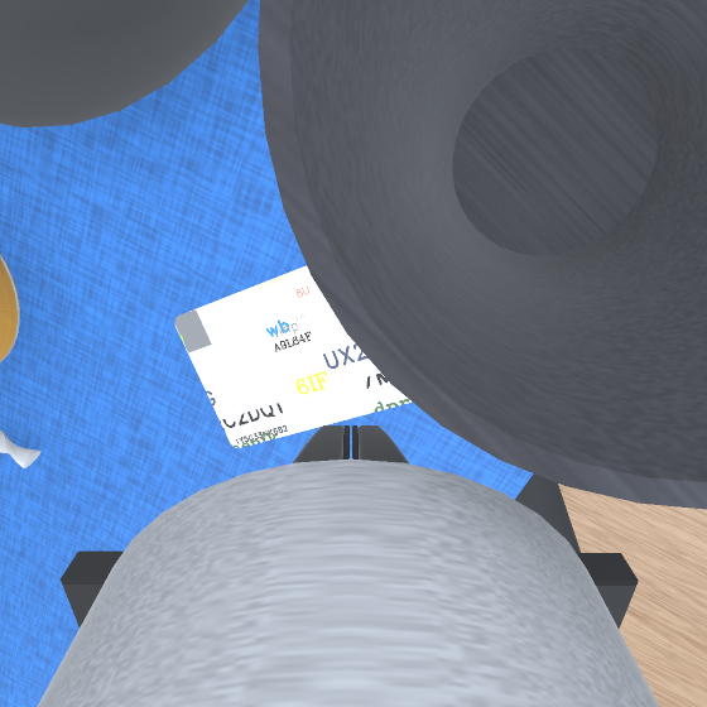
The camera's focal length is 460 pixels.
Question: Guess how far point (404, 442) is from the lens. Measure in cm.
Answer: 16.1 cm

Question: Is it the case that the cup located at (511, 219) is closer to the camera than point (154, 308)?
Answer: yes

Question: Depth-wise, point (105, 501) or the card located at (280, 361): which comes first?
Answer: the card located at (280, 361)

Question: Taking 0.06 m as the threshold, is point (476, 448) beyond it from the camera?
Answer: yes

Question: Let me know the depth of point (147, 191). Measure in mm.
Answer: 154 mm

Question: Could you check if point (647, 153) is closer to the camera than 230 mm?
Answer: yes

